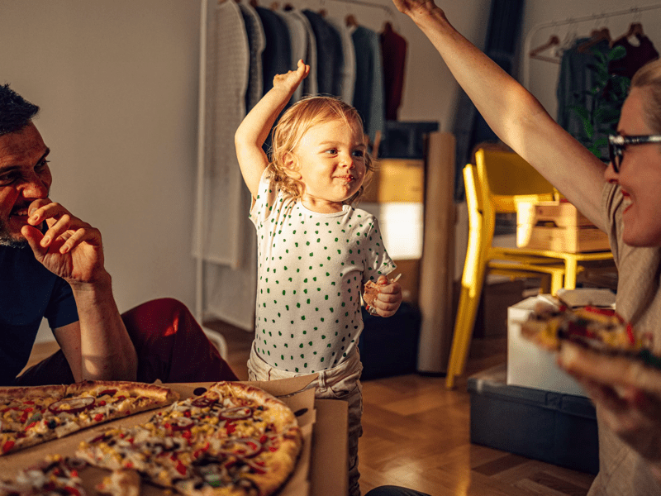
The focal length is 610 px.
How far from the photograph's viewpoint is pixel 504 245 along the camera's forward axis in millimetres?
3222

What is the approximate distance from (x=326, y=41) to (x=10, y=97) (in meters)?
1.93

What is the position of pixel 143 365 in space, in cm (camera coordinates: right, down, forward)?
(-42, 26, 134)

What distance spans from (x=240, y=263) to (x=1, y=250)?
1.61 metres

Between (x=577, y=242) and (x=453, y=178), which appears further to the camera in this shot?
(x=453, y=178)

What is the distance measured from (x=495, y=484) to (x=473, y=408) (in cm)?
33

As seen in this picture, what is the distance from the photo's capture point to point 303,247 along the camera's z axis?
50.1 inches

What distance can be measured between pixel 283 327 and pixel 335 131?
43 centimetres

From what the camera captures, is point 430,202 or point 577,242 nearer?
point 577,242

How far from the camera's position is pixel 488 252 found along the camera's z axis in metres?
2.56

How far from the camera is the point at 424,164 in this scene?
2.82 m

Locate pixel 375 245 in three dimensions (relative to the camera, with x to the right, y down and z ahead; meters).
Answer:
(0.10, -0.01, 1.31)

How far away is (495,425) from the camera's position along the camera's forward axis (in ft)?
6.57

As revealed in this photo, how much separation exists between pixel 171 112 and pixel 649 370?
316 centimetres

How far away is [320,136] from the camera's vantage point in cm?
128

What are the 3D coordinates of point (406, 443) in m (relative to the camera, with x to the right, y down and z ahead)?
(0.26, 0.66, 2.04)

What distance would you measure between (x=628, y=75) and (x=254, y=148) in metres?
3.00

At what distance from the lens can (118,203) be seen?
3.24 meters

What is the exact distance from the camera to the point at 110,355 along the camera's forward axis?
1213 millimetres

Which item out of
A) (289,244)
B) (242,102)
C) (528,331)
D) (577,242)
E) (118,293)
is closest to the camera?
(528,331)

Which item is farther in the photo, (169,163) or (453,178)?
(169,163)

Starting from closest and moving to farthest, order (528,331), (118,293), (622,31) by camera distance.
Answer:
1. (528,331)
2. (118,293)
3. (622,31)

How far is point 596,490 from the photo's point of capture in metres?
0.98
